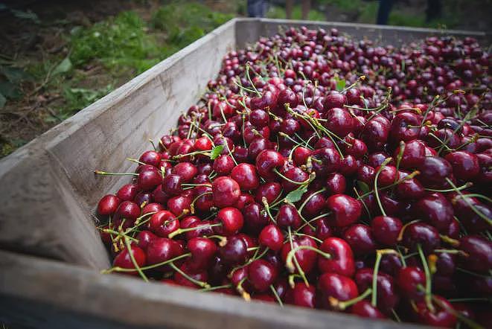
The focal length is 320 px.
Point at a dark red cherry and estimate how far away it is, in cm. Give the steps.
Pixel: (336, 257)
Opposite edges: (324, 240), (349, 276)
Size in the image = √((349 - 324)² + (276 - 240)²) = 44 px
Real size ≈ 2.4 cm
Distance = focal length · real size / size in the image = 320 · 2.4 / 44 = 17.5 cm
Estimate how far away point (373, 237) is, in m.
0.188
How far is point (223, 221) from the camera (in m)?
0.202
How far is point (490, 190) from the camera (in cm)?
20.8
